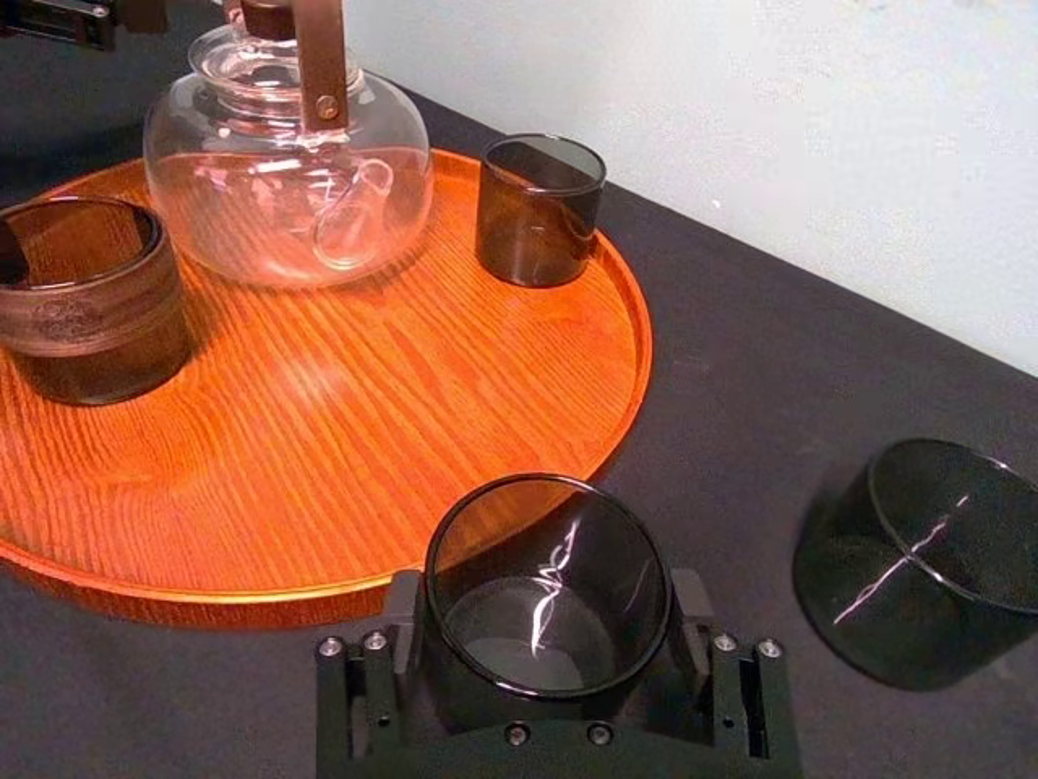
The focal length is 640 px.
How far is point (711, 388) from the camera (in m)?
0.314
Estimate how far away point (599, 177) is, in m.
0.326
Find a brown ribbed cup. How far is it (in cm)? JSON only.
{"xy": [81, 302], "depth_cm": 22.4}
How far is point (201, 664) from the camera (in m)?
0.196
